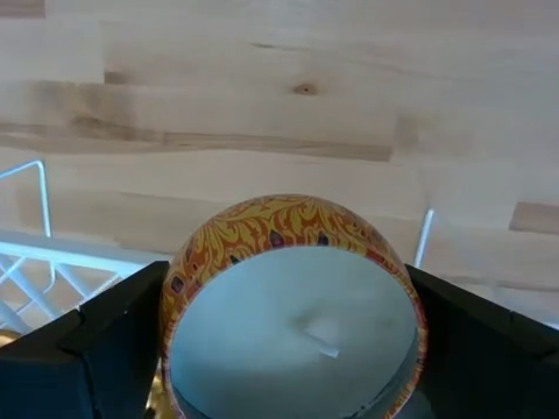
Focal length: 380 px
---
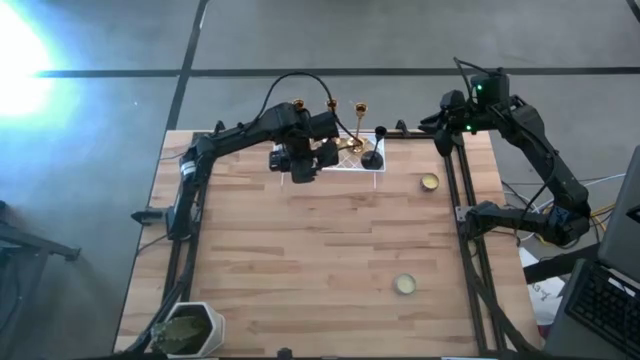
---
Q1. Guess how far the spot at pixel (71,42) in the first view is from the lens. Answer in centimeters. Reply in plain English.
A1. Roughly 28.0 cm.

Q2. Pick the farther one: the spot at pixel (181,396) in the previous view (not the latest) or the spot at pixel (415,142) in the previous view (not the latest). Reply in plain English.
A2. That's the spot at pixel (415,142) in the previous view (not the latest).

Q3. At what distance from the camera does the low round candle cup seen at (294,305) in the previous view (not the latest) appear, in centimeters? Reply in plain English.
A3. 8.6 cm or so.

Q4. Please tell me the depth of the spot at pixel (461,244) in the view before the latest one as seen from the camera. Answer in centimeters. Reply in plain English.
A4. 32.8 cm from the camera.

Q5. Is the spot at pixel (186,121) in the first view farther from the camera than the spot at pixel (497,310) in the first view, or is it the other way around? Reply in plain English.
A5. That would be the spot at pixel (186,121) in the first view.

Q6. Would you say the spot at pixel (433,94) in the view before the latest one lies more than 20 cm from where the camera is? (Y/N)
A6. Y

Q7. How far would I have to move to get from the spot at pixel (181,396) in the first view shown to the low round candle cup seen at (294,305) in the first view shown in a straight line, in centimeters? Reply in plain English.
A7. approx 3.4 cm

